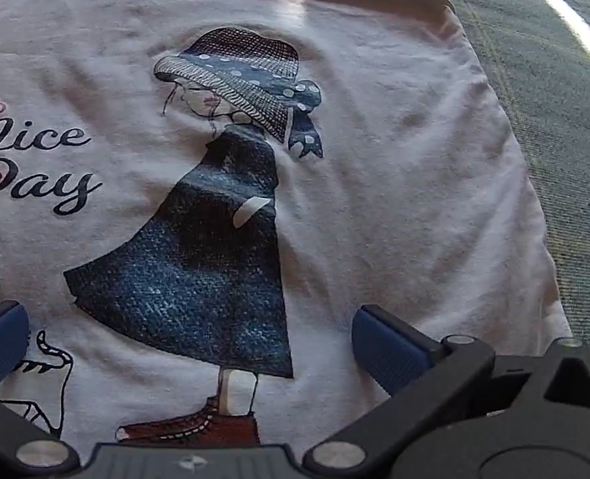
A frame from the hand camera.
Along the viewing direction, how far away is the spot at 321,304?
Estimated at 15.2 cm.
Along the viewing direction, how far away is the spot at 366,357?
Estimated at 13.7 cm.
Along the viewing direction, how far away is the spot at 475,86?
Estimated at 21.7 cm.
Along the viewing direction, how far away is the spot at 510,233?
Estimated at 17.4 cm.
Along the viewing direction, how far away is the spot at 449,421?
Estimated at 7.8 cm.
Along the viewing direction, how far away is the spot at 254,420?
Estimated at 12.9 cm.
The spot at 449,421 and the spot at 475,86: distance?
roughly 18.1 cm
distance the spot at 254,420 and the spot at 510,233
Best guess: 11.2 cm.
